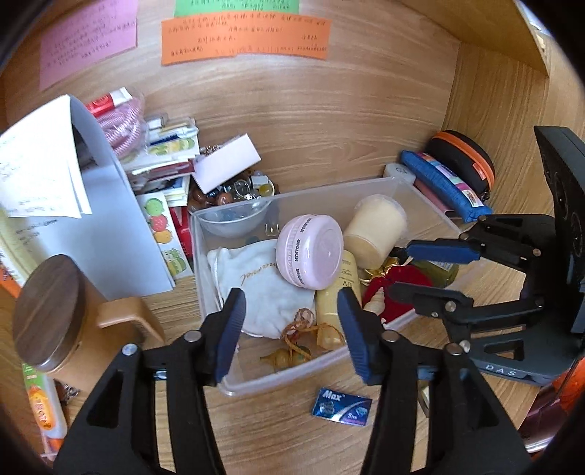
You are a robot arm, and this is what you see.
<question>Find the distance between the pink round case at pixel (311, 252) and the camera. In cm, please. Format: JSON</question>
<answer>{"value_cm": 15.9}</answer>
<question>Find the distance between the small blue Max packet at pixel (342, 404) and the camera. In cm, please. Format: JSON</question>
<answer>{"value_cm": 14.1}</answer>
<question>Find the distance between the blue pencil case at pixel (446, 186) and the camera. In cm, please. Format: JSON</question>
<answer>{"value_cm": 31.1}</answer>
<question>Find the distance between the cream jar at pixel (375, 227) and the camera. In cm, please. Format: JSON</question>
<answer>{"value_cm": 21.7}</answer>
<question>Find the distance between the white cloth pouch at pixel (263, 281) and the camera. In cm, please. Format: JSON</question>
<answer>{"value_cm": 18.2}</answer>
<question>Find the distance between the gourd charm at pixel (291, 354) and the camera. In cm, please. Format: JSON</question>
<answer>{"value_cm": 16.3}</answer>
